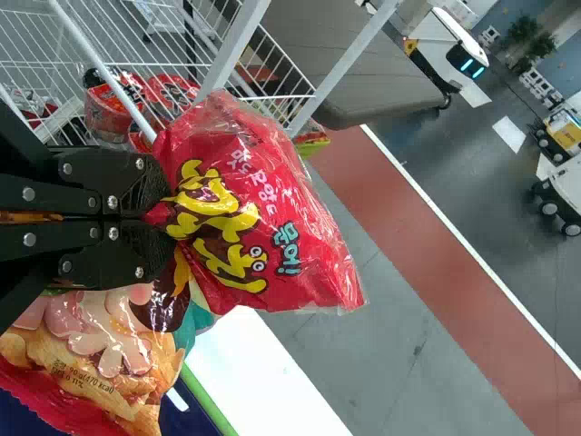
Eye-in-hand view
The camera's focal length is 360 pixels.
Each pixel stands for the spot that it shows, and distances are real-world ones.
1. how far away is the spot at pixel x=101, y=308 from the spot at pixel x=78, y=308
Somewhere around 0.8 centimeters.
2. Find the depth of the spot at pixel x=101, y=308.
That's 14.2 centimeters.
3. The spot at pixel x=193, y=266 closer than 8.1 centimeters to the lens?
nope
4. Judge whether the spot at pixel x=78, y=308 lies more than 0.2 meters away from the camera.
nope
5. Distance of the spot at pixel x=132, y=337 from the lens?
I'd estimate 14.8 centimeters.
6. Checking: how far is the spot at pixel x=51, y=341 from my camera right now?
It's 13.8 centimeters away.
